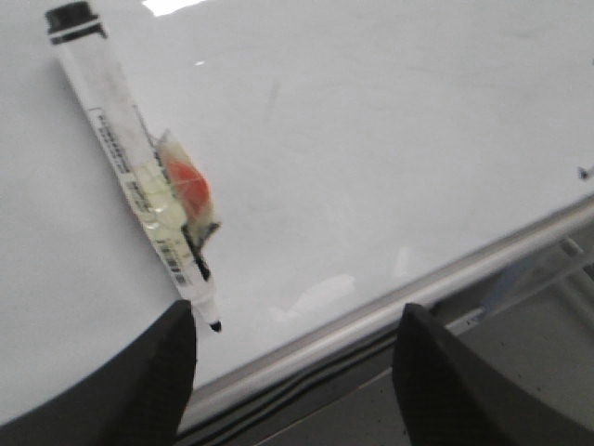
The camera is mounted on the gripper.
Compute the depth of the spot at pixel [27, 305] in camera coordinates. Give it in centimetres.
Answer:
about 18.6 centimetres
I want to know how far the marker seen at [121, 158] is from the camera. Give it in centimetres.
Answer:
about 16.6 centimetres
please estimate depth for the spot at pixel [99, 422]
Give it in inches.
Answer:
about 2.5 inches
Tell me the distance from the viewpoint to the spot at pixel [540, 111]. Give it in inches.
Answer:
about 9.6 inches
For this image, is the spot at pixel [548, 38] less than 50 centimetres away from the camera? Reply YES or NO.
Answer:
YES
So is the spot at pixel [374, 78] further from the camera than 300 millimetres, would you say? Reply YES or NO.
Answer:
NO
